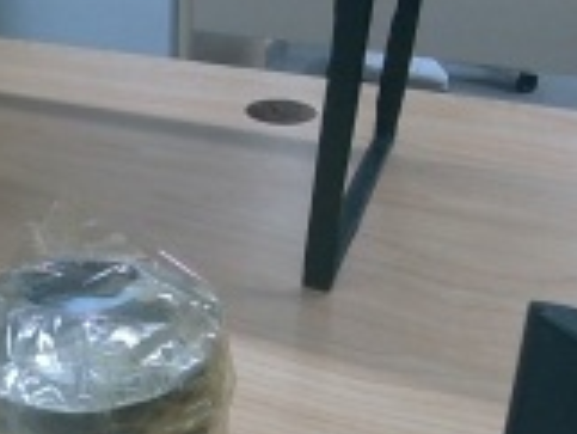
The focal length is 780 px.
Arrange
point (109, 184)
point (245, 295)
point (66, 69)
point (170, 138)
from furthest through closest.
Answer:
point (66, 69)
point (170, 138)
point (109, 184)
point (245, 295)

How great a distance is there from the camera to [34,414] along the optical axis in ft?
0.49

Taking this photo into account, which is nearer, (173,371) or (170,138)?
(173,371)

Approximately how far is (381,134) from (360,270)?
0.573ft

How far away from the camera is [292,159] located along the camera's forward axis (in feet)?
1.96

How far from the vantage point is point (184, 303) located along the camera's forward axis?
168 mm

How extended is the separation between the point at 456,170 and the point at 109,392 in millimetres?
477

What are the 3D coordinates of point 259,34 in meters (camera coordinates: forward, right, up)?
(1.878, -0.075, 0.420)

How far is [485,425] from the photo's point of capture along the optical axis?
1.153 feet

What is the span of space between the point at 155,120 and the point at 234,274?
0.25m

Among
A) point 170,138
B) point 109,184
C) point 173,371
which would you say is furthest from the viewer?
point 170,138

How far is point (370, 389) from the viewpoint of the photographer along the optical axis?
0.37 m

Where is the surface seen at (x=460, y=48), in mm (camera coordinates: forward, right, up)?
(1755, 336, 341)

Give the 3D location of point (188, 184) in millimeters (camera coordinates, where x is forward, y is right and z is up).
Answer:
(548, -71, 23)

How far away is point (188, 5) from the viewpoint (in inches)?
74.54

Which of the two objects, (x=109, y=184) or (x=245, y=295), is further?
(x=109, y=184)

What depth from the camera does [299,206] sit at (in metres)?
0.53

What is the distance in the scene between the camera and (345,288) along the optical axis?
0.44 meters

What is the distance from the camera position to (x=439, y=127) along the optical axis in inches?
26.45

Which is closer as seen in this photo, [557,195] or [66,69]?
[557,195]

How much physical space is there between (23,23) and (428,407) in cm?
188.1

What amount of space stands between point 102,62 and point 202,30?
115.8cm

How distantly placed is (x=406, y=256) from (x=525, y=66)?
4.433 feet
